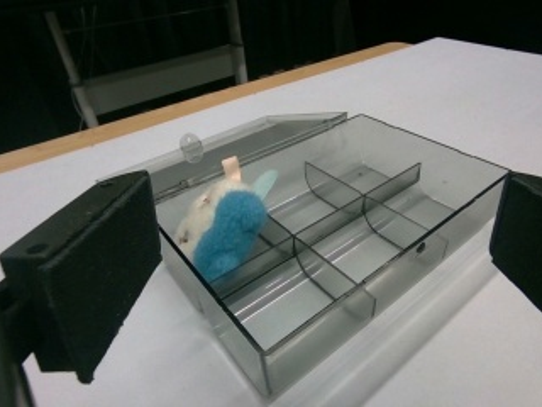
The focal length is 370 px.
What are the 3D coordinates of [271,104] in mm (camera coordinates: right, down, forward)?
(2, -121, 449)

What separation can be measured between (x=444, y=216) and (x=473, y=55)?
44.1 centimetres

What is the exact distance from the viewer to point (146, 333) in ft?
0.653

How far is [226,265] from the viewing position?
195 millimetres

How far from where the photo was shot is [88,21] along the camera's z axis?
5.512 feet

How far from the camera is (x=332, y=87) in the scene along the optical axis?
481 millimetres

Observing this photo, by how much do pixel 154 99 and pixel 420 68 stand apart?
5.523ft

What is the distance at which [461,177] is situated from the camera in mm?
236

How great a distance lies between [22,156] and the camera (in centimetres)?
42.9

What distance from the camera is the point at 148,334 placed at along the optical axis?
198 millimetres

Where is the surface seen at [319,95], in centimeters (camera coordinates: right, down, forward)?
(6.1, -13.5, 45.8)

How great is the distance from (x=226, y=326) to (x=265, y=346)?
3.1cm

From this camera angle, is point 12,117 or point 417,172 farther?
point 12,117

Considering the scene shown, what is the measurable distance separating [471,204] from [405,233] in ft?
0.187

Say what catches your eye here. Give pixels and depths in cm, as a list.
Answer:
- small plush toy [224,226]: 19.8 cm

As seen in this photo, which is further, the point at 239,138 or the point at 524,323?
the point at 239,138

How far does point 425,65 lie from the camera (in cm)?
52.7

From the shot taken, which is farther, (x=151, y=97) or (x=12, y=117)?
(x=151, y=97)
